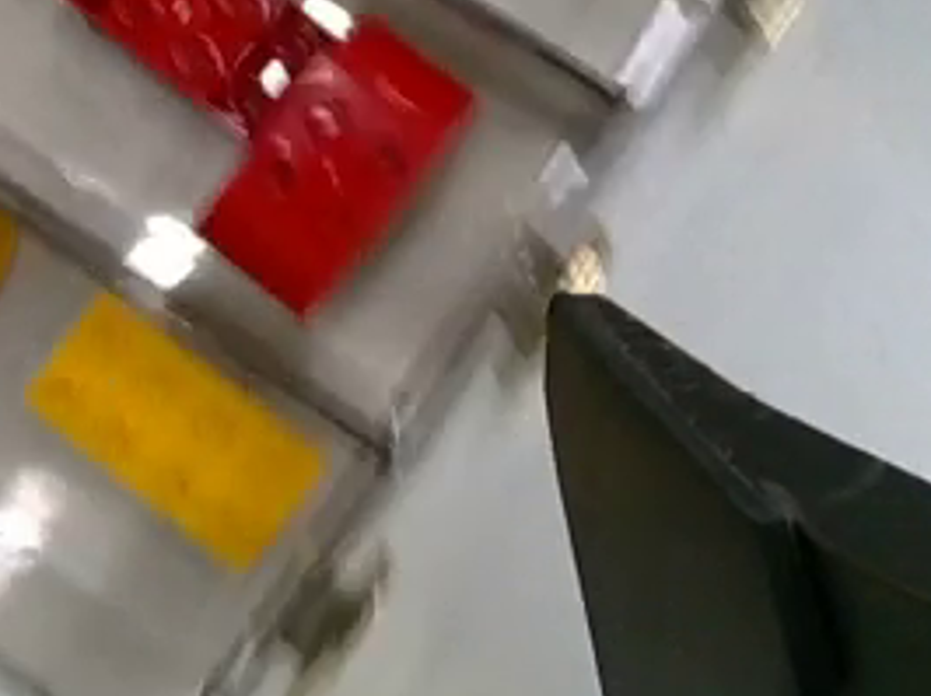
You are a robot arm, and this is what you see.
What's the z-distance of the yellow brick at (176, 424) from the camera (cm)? 30.5 cm.
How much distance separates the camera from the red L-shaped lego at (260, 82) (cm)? The camera is 29.9 cm from the red L-shaped lego at (260, 82).
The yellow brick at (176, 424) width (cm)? Somewhere near 3.3 cm.
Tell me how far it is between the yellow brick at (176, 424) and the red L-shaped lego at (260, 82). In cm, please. It's about 7.8 cm.
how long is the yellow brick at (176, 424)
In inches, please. Somewhere around 2.5 in.
